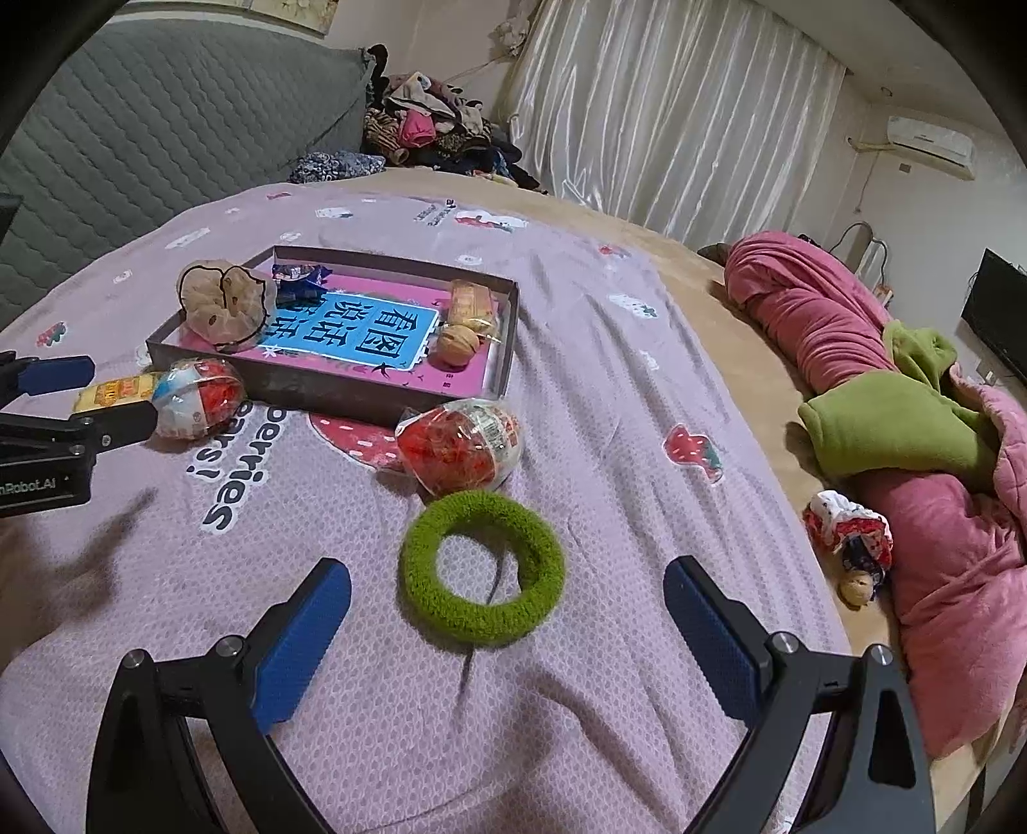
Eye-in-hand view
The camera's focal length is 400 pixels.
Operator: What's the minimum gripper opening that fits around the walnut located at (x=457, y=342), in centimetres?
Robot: 3.2cm
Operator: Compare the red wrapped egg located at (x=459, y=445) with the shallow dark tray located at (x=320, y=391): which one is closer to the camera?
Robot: the red wrapped egg
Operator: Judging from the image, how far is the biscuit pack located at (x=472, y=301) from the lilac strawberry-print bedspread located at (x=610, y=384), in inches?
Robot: 5.9in
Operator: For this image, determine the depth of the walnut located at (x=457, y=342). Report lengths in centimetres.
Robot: 29.7cm
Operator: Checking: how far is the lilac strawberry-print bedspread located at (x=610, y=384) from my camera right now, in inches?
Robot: 13.6in
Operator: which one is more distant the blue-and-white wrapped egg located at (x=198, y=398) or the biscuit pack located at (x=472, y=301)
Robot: the biscuit pack
